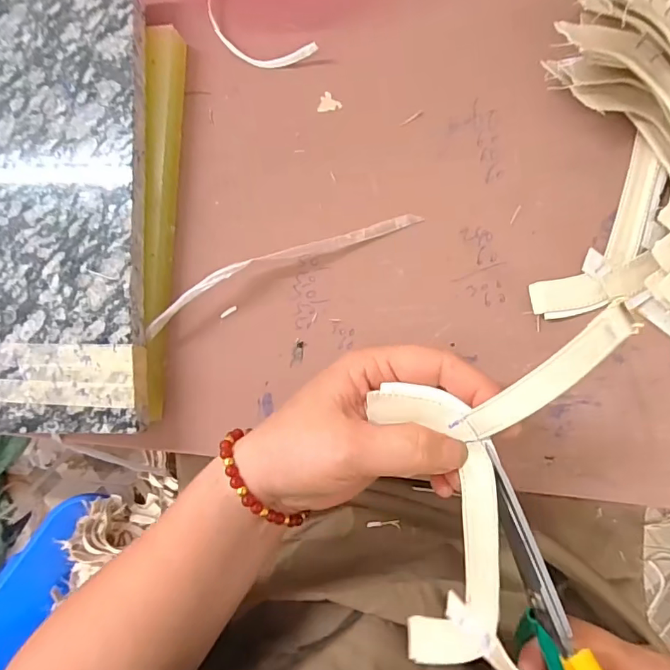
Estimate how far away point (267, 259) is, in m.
0.300
